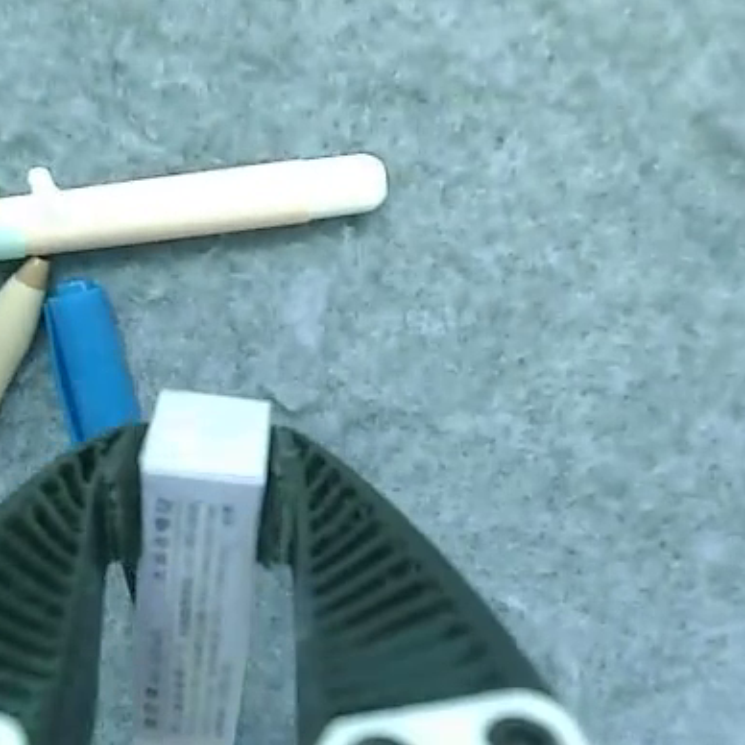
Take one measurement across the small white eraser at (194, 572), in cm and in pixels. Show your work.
Real span ≈ 1.6 cm
Edges: (136, 567), (254, 578)
Apparent span = √((254 − 136)² + (578 − 567)²) = 119 px
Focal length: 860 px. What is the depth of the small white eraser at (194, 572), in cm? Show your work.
Distance = focal length × real span ÷ apparent span = 860 × 1.6 ÷ 119 = 11.6 cm
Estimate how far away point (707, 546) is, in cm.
17.9
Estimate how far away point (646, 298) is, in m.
0.174
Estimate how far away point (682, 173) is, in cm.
17.0
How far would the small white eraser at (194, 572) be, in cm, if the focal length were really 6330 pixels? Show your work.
Distance = focal length × real span ÷ apparent span = 6330 × 1.6 ÷ 119 = 85.1 cm
